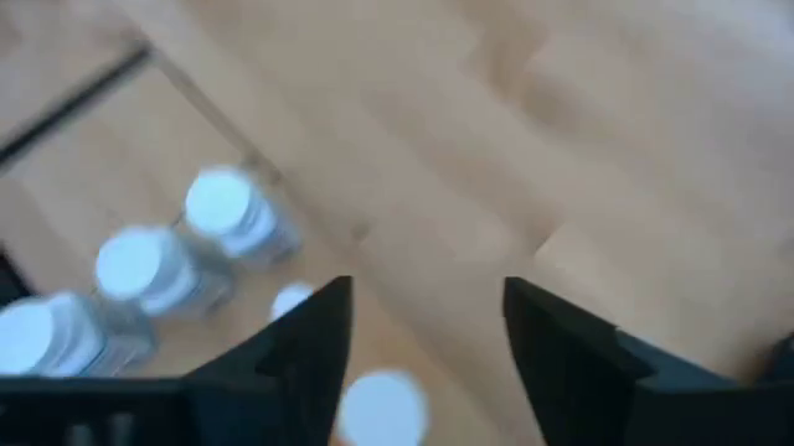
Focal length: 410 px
Query: If the two vertical halves of the frame changed places, would the bottle at (x=155, y=271) be found to the left of the centre line?
Result: No.
Query: If the bottle at (x=155, y=271) and the round white cap at (x=295, y=289) are sorted by x with reverse=True, which ends up last, the bottle at (x=155, y=271) or the round white cap at (x=295, y=289)?
Result: The bottle.
